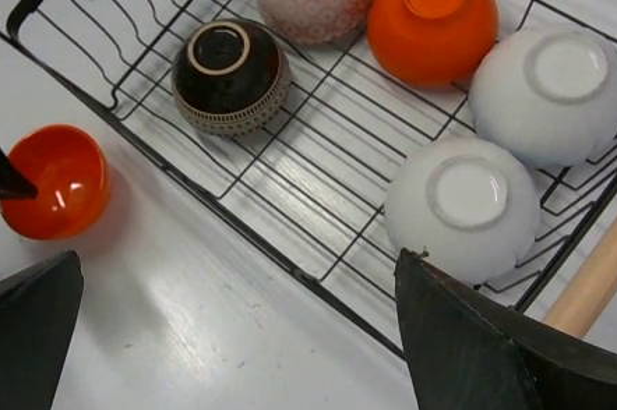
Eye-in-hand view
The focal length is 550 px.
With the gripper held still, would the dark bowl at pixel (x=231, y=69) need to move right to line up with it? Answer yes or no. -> yes
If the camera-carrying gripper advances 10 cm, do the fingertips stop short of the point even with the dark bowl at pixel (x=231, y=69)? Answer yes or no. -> yes
